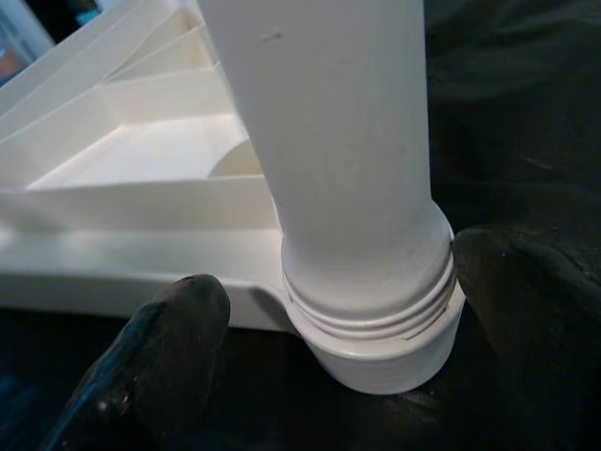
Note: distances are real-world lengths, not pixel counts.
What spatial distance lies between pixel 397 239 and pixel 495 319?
0.090ft

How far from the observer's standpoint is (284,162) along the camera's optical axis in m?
0.08

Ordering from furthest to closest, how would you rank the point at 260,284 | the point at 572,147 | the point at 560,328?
the point at 572,147 → the point at 260,284 → the point at 560,328

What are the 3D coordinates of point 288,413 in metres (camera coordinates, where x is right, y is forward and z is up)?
(-0.004, 0.125, -0.061)

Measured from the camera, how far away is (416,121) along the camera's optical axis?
78 millimetres

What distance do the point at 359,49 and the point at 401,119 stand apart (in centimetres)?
1.8

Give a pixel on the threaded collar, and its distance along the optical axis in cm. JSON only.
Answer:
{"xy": [379, 315], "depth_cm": 9.5}

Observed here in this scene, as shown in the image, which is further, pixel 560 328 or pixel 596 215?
pixel 596 215

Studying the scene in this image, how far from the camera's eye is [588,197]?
16.0 cm

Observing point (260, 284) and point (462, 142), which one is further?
point (462, 142)

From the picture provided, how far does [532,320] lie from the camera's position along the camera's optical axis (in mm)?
69

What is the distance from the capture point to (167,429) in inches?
2.70

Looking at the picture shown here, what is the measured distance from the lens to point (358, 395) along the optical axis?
0.12 meters

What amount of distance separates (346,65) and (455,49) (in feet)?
0.91

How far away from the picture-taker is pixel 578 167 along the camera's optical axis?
0.17 m

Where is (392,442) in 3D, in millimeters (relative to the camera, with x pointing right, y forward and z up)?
(27, 115, -65)

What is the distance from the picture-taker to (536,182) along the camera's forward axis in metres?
0.17

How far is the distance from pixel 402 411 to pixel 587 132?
0.556ft
